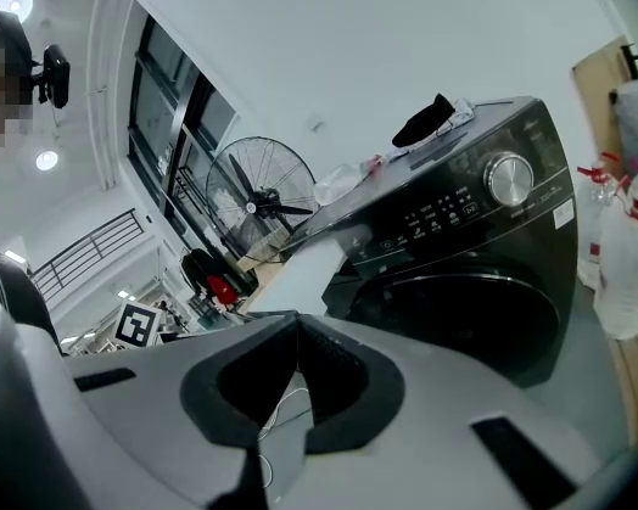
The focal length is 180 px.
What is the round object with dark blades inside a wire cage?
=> An electric fan
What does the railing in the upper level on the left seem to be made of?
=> Metal
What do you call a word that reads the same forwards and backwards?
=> A palindrome
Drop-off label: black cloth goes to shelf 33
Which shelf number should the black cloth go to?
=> The black cloth should go to shelf 33.
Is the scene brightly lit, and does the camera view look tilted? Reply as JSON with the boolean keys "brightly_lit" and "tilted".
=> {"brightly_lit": true, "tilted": true}
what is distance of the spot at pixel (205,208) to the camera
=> 100.8 in
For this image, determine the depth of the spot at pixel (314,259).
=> 15.4 in
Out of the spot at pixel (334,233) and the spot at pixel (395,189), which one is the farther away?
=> the spot at pixel (334,233)
